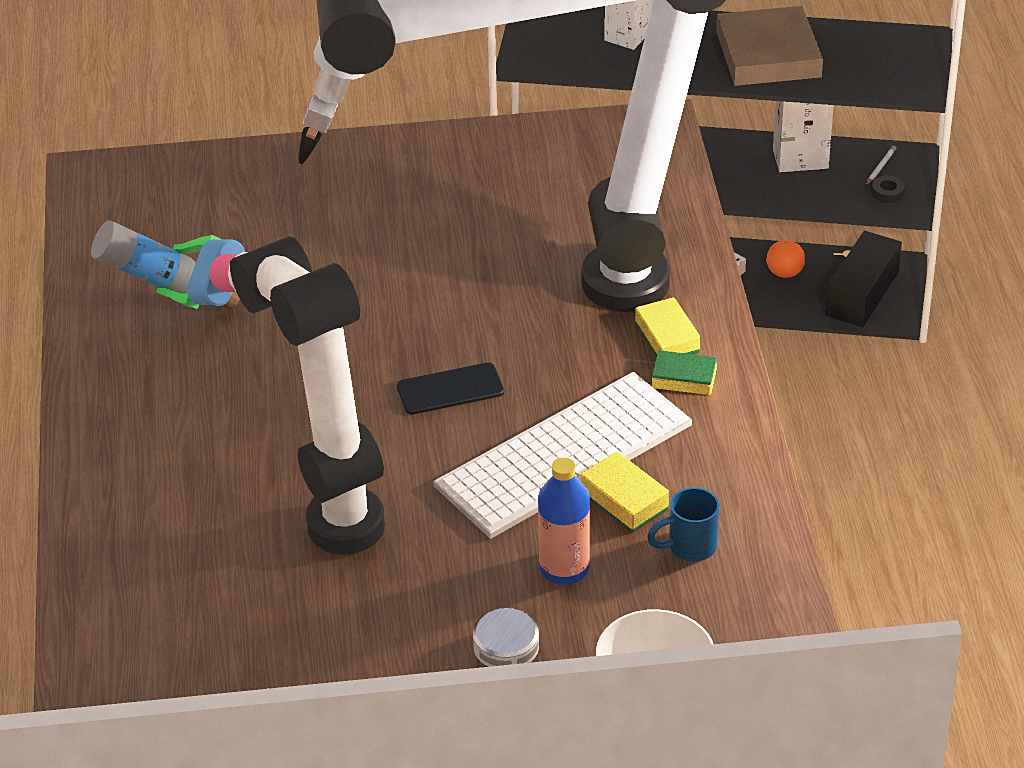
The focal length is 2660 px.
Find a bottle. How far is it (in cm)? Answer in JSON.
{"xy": [564, 525], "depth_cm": 346.1}
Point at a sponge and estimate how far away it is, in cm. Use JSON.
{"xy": [625, 492], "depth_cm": 361.0}
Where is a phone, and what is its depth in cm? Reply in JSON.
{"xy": [450, 388], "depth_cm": 381.3}
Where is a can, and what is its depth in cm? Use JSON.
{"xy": [505, 638], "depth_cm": 342.1}
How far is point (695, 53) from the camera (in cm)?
368.5
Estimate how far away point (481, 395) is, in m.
3.801
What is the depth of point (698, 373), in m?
3.799
